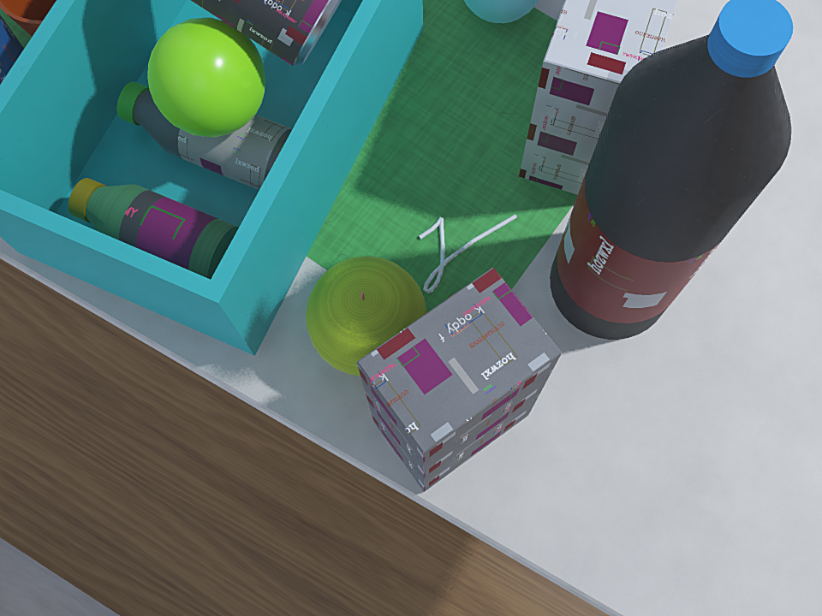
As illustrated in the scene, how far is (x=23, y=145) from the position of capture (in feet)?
2.022

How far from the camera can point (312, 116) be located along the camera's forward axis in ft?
1.891

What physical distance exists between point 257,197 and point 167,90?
0.329ft

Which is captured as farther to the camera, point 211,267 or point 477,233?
point 477,233

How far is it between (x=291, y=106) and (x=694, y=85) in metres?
0.388

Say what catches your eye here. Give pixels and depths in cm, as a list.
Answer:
- box (457,377): 47.3 cm

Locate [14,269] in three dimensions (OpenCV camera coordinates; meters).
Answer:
(-0.696, -0.068, 1.587)

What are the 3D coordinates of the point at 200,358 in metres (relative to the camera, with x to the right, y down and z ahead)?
(-0.151, 0.037, 0.652)

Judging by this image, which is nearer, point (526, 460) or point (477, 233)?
point (526, 460)

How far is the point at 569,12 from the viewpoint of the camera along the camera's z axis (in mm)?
555

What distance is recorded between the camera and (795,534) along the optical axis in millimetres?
607

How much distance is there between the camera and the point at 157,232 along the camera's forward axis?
629 millimetres

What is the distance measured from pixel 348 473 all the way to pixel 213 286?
0.967 metres

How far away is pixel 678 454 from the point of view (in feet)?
2.052

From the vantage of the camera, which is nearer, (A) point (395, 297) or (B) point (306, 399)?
(A) point (395, 297)

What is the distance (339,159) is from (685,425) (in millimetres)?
310

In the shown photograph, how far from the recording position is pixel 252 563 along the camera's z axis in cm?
142.5

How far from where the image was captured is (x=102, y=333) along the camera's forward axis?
1.548 m
